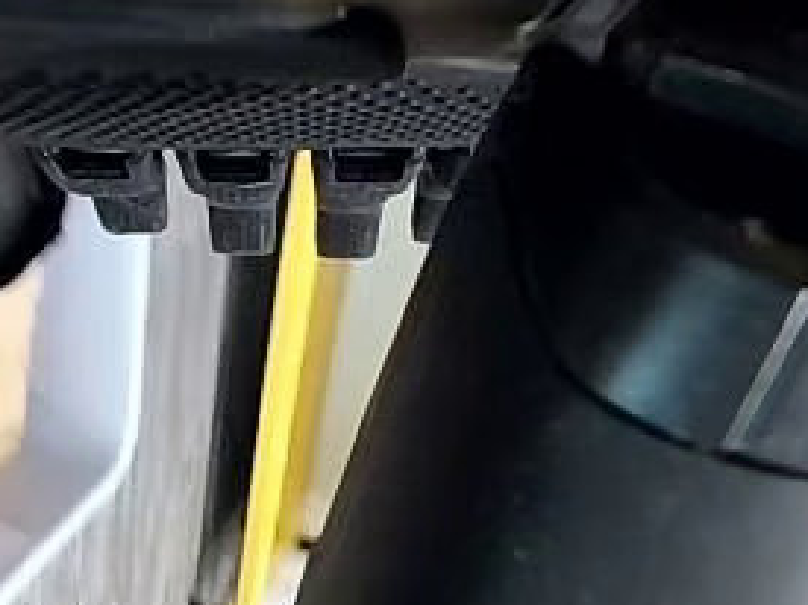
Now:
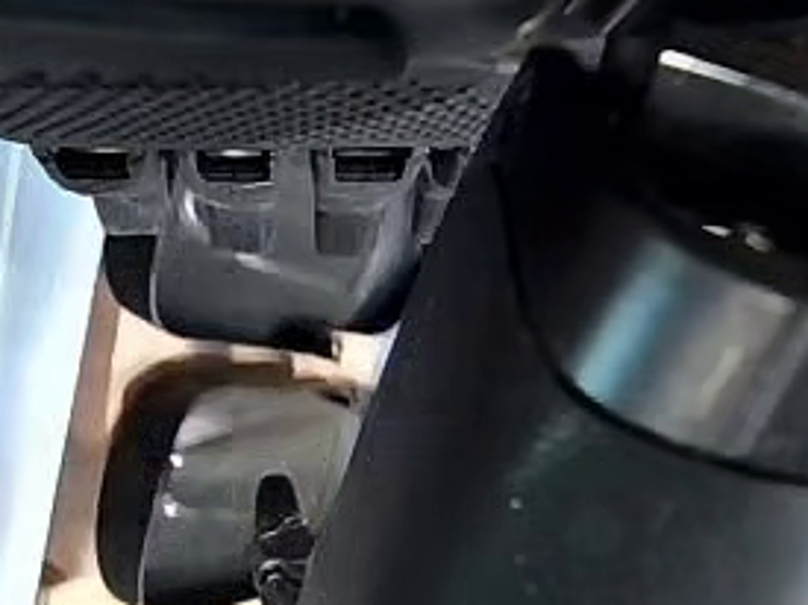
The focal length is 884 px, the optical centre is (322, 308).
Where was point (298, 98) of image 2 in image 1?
on the gripper
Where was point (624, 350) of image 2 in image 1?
moved
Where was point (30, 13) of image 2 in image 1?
on the gripper
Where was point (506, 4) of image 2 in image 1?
on the gripper
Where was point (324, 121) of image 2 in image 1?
on the gripper
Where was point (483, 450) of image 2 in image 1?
on the gripper
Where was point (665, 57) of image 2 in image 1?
on the gripper
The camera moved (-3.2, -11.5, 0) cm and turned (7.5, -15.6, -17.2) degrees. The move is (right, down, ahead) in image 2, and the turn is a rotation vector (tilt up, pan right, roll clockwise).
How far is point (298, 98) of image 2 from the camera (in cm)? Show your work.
Same point in image 1: it moves with the camera, so can't triangulate
Estimated depth ~ 7.9 cm
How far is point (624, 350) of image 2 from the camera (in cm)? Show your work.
Same point in image 1: it moved, so can't triangulate
Estimated depth ~ 5.5 cm
